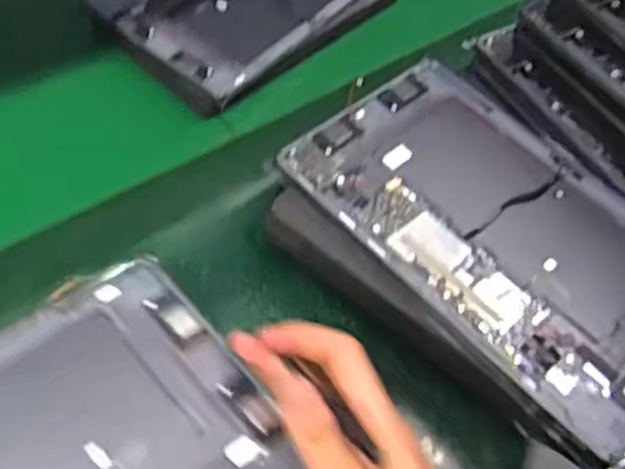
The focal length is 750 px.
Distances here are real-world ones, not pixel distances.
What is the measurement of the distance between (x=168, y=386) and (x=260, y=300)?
114 millimetres

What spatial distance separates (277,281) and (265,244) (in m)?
0.03

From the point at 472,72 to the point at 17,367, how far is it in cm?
41.6

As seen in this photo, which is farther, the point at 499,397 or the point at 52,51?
the point at 52,51

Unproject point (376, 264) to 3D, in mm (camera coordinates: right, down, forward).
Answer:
(38, 17, 468)

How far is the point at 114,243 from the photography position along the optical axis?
48.9 centimetres

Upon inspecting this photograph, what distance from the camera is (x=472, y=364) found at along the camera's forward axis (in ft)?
1.47

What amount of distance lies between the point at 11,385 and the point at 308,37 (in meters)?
0.37

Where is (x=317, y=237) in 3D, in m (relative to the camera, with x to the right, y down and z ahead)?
(0.002, 0.001, 0.476)

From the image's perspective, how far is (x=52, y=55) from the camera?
658 mm

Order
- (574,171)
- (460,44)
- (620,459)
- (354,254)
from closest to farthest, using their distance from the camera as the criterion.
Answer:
(620,459)
(354,254)
(574,171)
(460,44)

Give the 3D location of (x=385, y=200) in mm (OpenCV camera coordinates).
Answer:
(46, -22, 494)

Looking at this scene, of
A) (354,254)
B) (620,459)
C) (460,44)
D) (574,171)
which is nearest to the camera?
(620,459)

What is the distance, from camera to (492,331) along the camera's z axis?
455mm

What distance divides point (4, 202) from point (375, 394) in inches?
12.45

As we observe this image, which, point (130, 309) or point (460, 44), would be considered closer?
point (130, 309)

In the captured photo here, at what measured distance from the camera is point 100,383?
1.290 feet

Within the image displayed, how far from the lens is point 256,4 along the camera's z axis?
637 millimetres

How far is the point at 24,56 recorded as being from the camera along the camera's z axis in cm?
65.5

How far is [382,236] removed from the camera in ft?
1.57

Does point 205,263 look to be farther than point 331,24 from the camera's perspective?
No

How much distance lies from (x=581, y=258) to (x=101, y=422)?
12.11 inches

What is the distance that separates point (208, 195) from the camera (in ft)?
1.74
